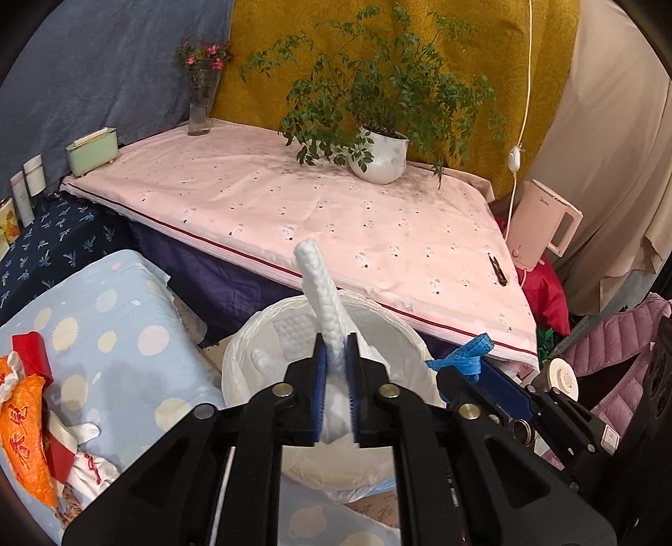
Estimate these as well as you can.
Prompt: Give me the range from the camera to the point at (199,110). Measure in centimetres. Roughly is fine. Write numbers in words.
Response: seventy-eight centimetres

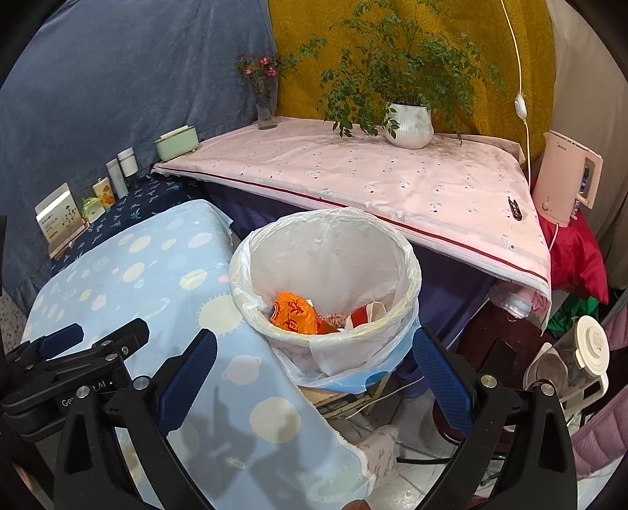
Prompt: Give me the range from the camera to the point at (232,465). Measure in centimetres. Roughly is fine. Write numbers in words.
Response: fifteen centimetres

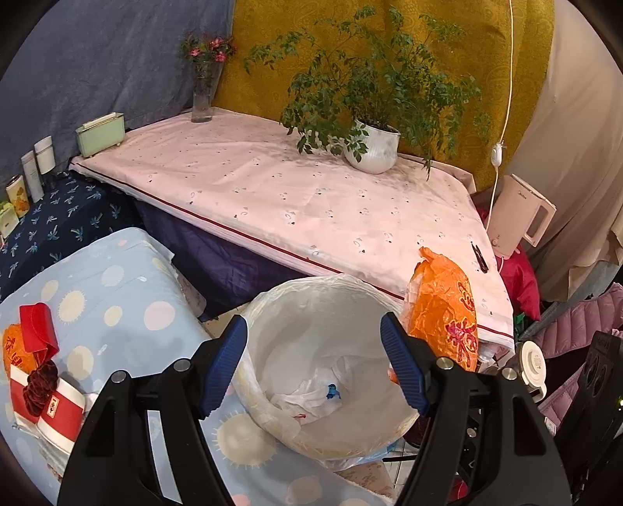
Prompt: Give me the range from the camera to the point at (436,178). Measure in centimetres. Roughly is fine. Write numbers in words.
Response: seventy-three centimetres

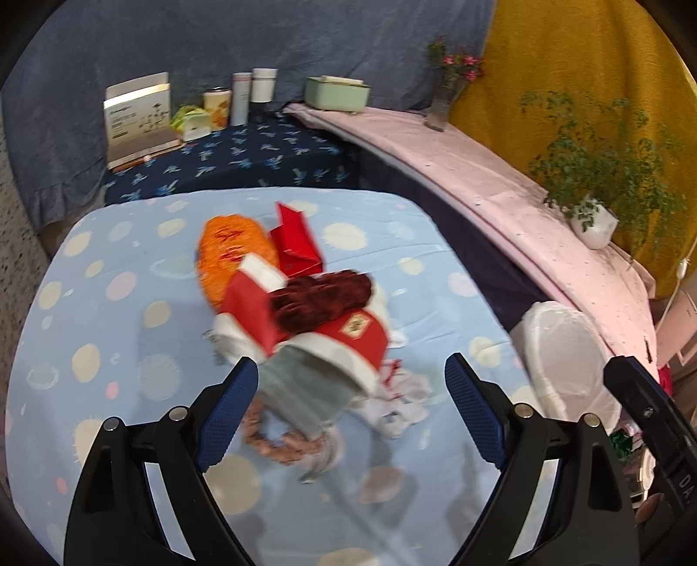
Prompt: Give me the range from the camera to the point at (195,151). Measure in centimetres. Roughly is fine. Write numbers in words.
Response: fifty-five centimetres

